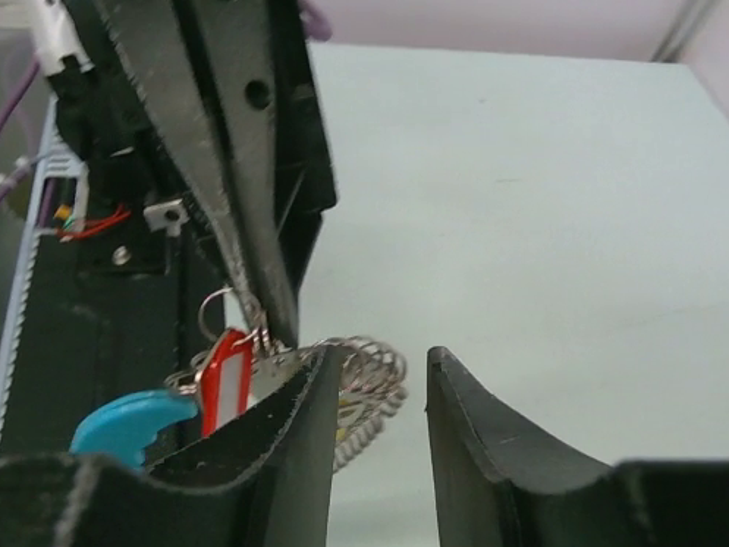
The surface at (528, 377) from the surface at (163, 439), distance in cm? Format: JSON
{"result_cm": 30.4}
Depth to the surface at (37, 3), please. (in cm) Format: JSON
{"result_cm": 40.3}
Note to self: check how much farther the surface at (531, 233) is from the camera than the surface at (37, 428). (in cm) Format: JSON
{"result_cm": 19.4}
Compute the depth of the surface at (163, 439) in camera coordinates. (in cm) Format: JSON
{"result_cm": 42.1}
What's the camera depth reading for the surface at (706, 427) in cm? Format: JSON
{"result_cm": 49.5}
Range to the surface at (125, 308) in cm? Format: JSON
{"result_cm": 47.8}
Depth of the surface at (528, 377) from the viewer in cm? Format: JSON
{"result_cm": 50.0}
